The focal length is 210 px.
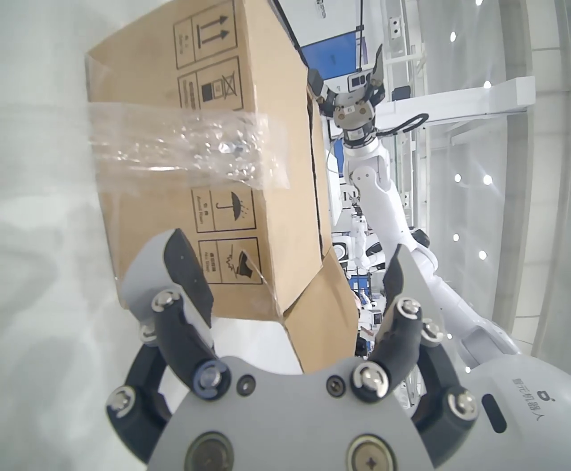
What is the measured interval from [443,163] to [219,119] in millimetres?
7611

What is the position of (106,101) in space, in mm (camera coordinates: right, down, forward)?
(-151, -109, 162)

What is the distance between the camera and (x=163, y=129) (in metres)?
0.15

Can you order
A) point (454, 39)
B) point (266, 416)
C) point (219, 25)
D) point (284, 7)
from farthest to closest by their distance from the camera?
point (454, 39)
point (284, 7)
point (219, 25)
point (266, 416)

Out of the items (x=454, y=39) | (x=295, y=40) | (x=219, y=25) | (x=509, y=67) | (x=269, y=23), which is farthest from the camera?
(x=454, y=39)

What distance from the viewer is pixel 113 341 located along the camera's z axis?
184mm

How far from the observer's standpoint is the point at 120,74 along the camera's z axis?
0.15 metres

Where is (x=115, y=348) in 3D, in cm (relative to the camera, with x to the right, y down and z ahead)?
(-16.1, 10.3, 18.5)

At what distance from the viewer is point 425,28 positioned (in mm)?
4989

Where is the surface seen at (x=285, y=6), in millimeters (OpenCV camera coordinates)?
(-89, -2919, 2531)

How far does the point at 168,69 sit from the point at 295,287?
0.19 meters

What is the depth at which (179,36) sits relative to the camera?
0.13 metres

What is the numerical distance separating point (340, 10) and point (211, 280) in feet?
13.09

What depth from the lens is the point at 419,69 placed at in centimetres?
525.6

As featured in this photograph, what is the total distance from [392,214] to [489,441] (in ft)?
1.38

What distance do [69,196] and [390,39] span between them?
23.457 feet

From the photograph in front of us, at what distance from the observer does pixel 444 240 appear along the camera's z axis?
6230 millimetres

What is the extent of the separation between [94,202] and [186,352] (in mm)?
189

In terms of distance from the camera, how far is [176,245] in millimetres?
96

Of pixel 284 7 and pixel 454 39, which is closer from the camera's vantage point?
pixel 284 7

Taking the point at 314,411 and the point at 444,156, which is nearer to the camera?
the point at 314,411

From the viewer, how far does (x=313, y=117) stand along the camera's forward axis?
30.2cm

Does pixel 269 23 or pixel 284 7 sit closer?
pixel 269 23
